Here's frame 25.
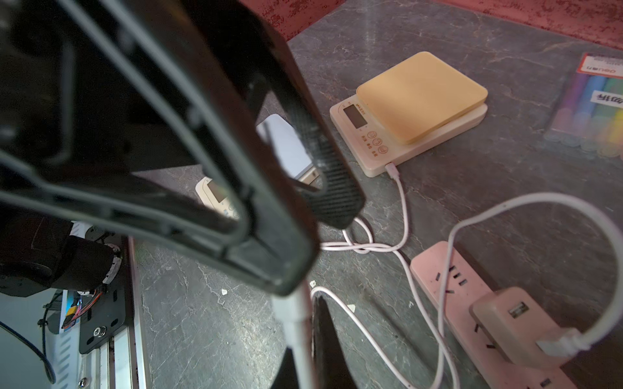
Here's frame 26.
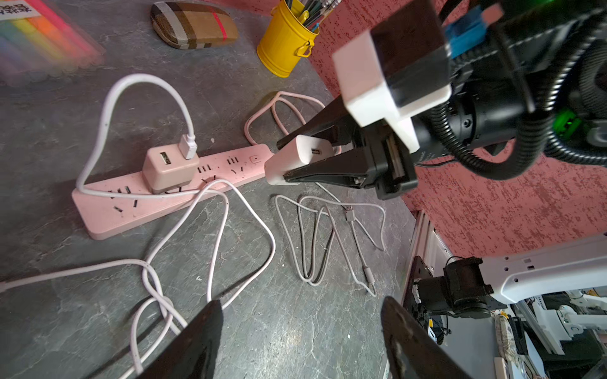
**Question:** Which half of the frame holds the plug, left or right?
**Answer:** Left

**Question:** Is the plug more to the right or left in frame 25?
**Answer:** Right

